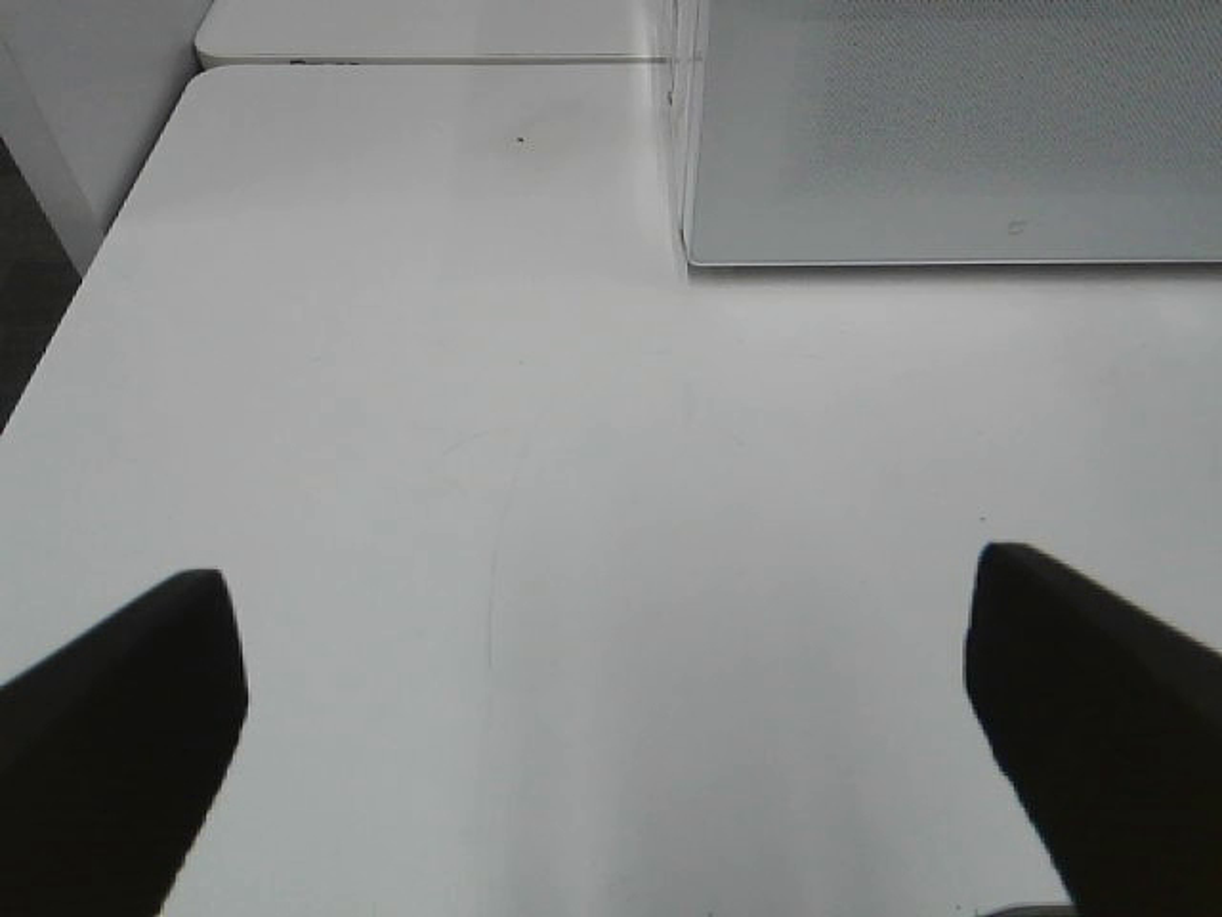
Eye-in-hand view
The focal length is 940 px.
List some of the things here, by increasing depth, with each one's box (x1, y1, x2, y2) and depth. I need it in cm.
gray metal panel: [684, 0, 1222, 264]; 46.3 cm
gray metal panel: [0, 0, 210, 271]; 56.4 cm

